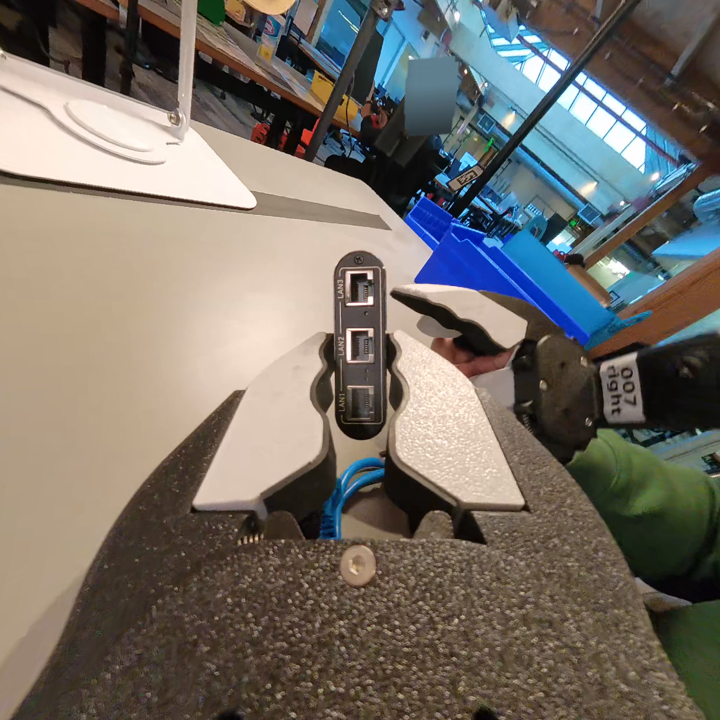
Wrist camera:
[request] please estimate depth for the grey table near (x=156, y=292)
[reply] 20.1 centimeters
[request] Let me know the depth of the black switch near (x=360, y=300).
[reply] 12.0 centimeters
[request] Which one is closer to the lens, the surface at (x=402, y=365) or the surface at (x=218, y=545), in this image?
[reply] The surface at (x=218, y=545)
